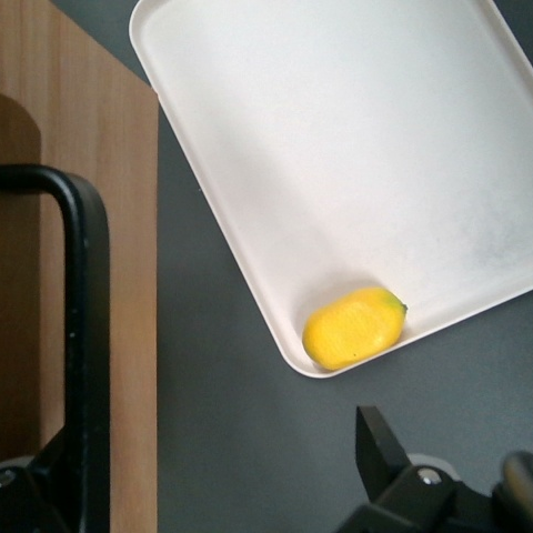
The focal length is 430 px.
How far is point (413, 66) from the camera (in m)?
0.342
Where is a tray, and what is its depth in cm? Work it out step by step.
Location: (384, 143)
Endpoints: (211, 206), (523, 55)
Apparent span = √((523 − 211)² + (206 − 55)²) = 347 px
True span ≈ 27.0 cm
Depth = focal length × true span ÷ apparent span = 430 × 27.0 ÷ 347 = 33.5 cm
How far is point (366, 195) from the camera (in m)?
0.354
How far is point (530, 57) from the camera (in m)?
0.321
